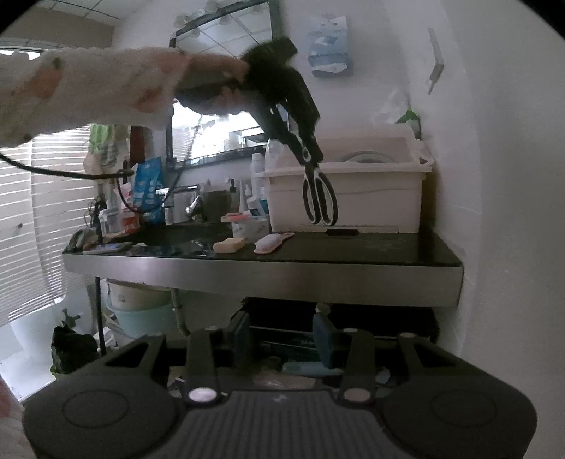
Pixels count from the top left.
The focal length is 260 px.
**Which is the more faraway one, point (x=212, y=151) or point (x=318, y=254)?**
Point (x=212, y=151).

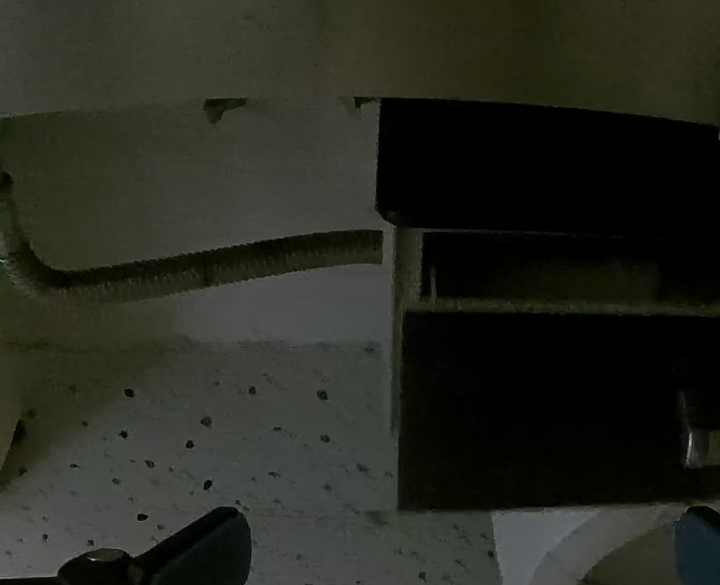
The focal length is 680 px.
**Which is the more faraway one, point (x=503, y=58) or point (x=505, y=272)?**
Point (x=505, y=272).

